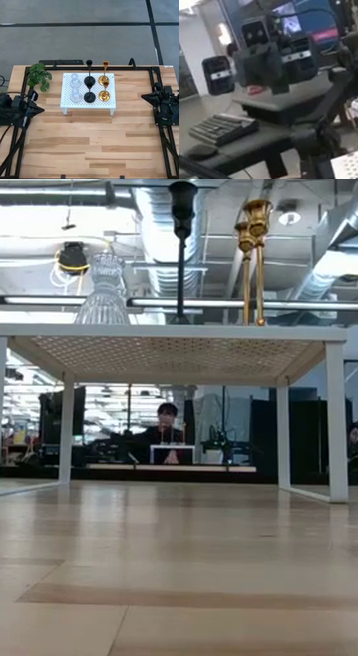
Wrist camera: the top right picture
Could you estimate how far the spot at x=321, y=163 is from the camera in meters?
about 0.822 meters
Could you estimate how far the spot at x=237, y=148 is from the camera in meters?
about 1.213 meters
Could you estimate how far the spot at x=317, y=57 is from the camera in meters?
about 0.650 meters
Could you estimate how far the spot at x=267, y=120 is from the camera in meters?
about 1.390 meters
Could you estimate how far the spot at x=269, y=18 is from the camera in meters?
about 0.676 meters
